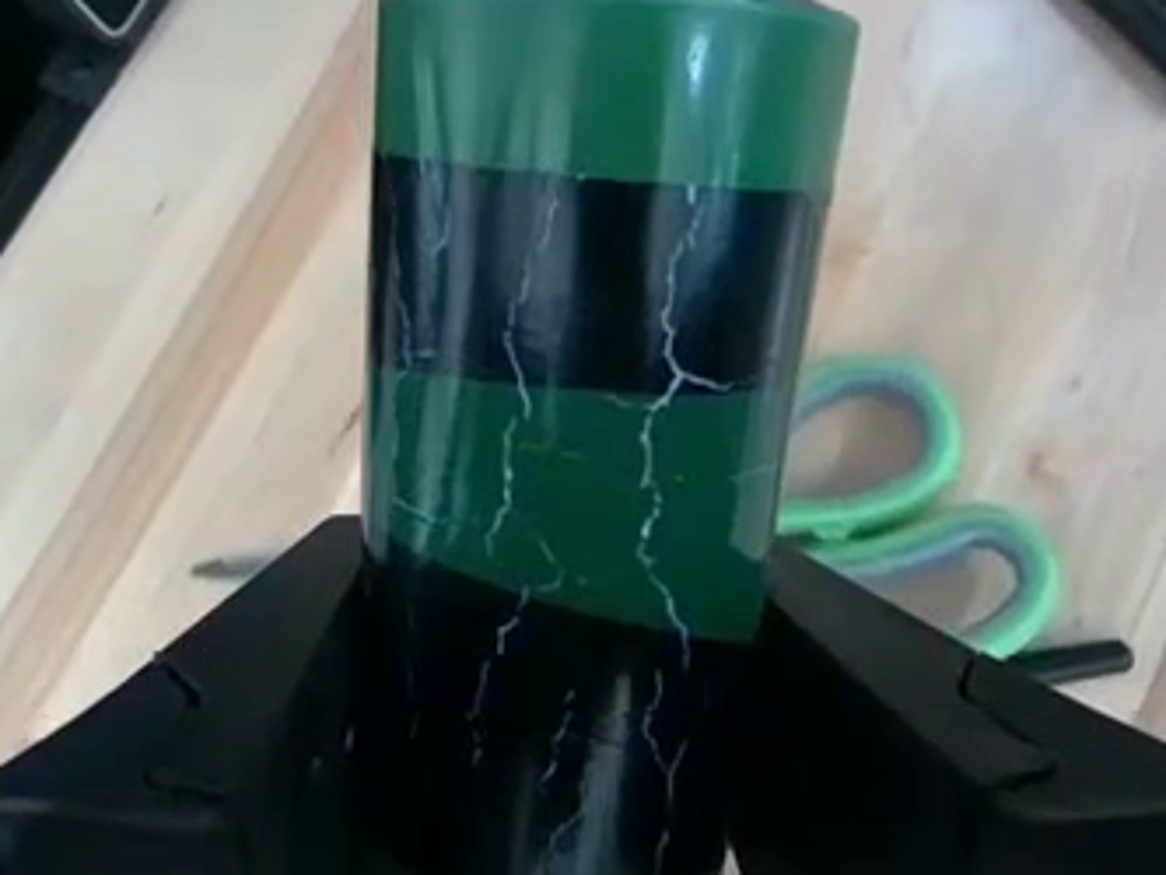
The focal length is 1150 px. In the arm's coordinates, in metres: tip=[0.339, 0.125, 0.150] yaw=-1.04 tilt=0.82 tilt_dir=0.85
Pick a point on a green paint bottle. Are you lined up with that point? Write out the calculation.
Green paint bottle: pixel (614, 78)
Where the gripper would land, going straight down: (555, 574)
Error right in the picture ≈ 0.016 m
Error up in the picture ≈ 0.019 m
Picture right, in the arm's axes = (cos(yaw), sin(yaw)) = (cos(-1.04), sin(-1.04)) = (0.506, -0.862)
Picture up, in the arm's axes = (-sin(yaw), cos(yaw)) = (0.862, 0.506)
Move = error right × picture right + error up × picture up = 0.016 × (0.506, -0.862) + 0.019 × (0.862, 0.506) = (0.024, -0.004) m
Target = tip + move = (0.339, 0.125) + (0.024, -0.004) = (0.363, 0.121) m
Length of the move = √(0.024² + (-0.004)²) = 0.024 m
Lined up (within 0.02 m)? 0.024 ≥ 0.02, so no
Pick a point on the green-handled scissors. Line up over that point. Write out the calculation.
Green-handled scissors: pixel (880, 530)
Where the gripper would land, going straight down: (555, 574)
Error right in the picture ≈ 0.037 m
Error up in the picture ≈ 0.041 m
Picture right, in the arm's axes = (cos(yaw), sin(yaw)) = (cos(-1.04), sin(-1.04)) = (0.506, -0.862)
Picture up, in the arm's axes = (-sin(yaw), cos(yaw)) = (0.862, 0.506)
Move = error right × picture right + error up × picture up = 0.037 × (0.506, -0.862) + 0.041 × (0.862, 0.506) = (0.054, -0.011) m
Target = tip + move = (0.339, 0.125) + (0.054, -0.011) = (0.393, 0.114) m
Length of the move = √(0.054² + (-0.011)²) = 0.055 m
Already lined up (within 0.02 m)? 0.055 ≥ 0.02, so no
